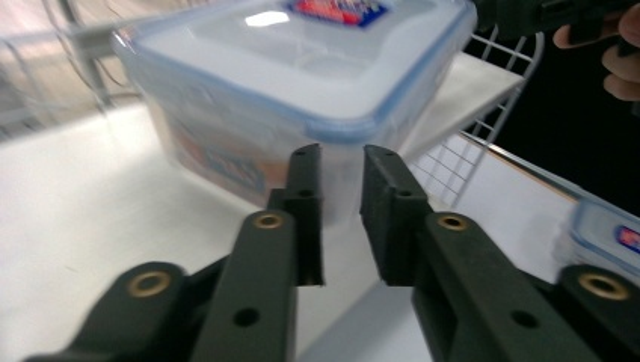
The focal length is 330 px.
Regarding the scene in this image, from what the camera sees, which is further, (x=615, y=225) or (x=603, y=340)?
(x=615, y=225)

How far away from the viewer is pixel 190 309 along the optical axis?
0.061m

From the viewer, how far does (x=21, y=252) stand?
336mm

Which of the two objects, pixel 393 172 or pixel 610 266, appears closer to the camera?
pixel 393 172

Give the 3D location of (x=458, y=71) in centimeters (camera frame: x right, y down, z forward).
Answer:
(12.4, -9.9, 29.4)

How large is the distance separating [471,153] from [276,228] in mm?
537

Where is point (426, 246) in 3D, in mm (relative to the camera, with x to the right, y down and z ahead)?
(23, 14, 71)

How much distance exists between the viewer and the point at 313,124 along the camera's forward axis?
12.8cm

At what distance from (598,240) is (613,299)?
0.409 metres

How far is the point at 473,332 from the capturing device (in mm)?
51

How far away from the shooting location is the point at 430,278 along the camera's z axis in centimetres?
7.2

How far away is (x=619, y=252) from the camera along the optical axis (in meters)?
0.357

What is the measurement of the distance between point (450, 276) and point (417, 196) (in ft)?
0.078

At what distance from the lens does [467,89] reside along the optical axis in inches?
10.65

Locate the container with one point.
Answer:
[302, 83]

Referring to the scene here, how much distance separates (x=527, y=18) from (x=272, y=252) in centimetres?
21.9

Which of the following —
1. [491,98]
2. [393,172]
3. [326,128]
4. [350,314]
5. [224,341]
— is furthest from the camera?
[350,314]

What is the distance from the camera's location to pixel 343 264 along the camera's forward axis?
0.359 m
